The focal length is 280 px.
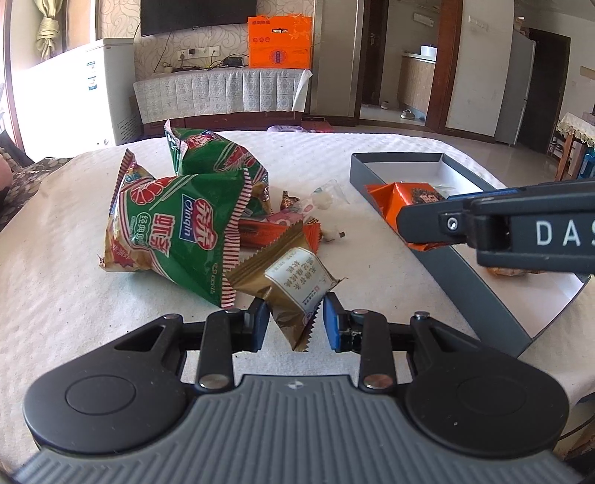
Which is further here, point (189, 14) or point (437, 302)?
point (189, 14)

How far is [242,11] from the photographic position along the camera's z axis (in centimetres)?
157.5

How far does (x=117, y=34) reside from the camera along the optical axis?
4.885ft

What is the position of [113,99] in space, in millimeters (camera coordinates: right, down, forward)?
(-1226, -888, 1389)

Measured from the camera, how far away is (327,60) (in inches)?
76.24

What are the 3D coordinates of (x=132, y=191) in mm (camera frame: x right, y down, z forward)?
(-127, -32, 186)

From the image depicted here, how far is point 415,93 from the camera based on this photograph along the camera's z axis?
9.564ft

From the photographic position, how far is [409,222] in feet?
0.429

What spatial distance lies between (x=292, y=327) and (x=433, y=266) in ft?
0.512

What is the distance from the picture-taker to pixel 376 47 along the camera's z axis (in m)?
2.946

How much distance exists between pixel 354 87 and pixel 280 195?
218.9 centimetres

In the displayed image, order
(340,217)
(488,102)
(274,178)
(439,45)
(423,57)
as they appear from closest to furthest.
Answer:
(340,217), (274,178), (439,45), (488,102), (423,57)

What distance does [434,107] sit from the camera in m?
2.427

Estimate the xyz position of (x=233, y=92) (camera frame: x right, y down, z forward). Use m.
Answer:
(-0.431, -0.936, 1.662)

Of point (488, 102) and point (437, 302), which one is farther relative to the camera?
point (488, 102)

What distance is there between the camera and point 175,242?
0.187m

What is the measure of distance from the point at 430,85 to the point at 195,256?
3332mm

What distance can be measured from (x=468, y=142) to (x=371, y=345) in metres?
3.077

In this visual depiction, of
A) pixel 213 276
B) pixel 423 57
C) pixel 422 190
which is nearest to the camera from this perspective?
pixel 422 190

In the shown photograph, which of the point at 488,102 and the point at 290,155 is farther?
the point at 488,102

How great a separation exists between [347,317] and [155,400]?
0.277 ft

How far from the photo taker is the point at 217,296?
0.205 m

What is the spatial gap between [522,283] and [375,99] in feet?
12.168
